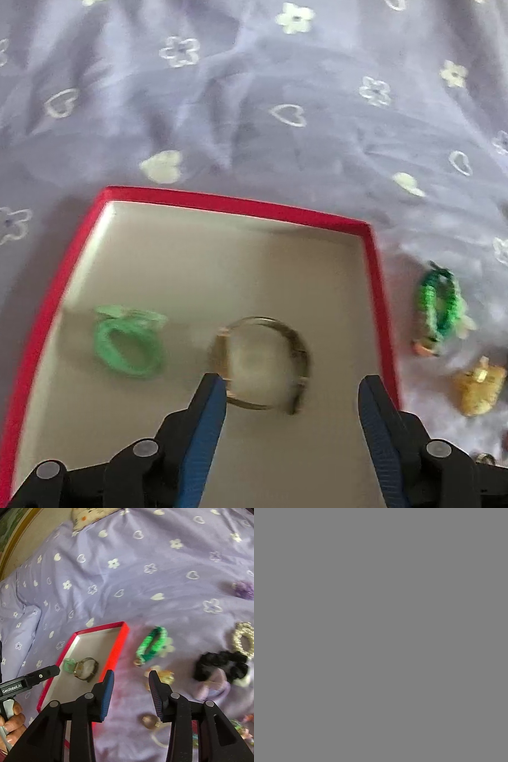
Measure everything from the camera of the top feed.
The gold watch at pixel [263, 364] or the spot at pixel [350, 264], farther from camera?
The spot at pixel [350, 264] sits farther back.

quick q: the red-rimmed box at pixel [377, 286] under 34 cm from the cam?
Yes.

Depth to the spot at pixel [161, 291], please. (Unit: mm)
Roughly 224 mm.

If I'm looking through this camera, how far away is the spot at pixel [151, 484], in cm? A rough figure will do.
Maybe 6 cm.

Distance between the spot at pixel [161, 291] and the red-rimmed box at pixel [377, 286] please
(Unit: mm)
The distance is about 145 mm.

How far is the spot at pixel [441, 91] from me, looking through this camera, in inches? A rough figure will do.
16 in from the camera.

